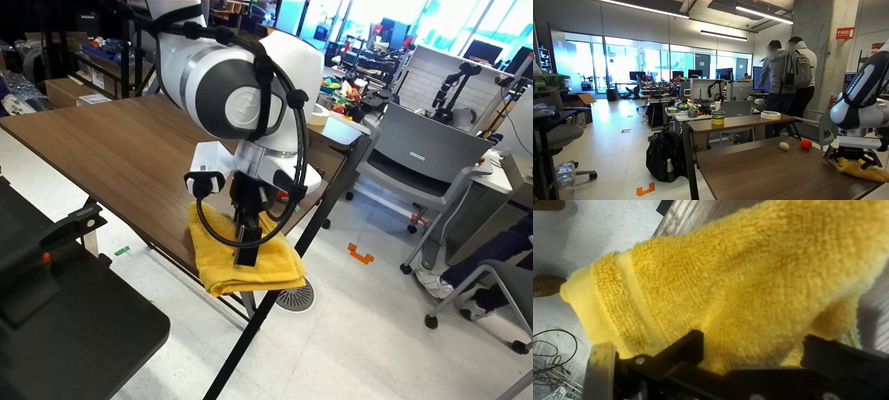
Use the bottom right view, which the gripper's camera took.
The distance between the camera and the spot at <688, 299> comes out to 12.9 centimeters.
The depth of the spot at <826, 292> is 10.2 centimeters.
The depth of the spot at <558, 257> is 86.8 centimeters.
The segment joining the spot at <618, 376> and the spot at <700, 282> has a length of 6.6 centimeters.
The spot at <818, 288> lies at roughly 10.2 centimeters from the camera.
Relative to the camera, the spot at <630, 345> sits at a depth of 13.6 centimeters.
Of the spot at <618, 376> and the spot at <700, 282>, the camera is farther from the spot at <700, 282>.
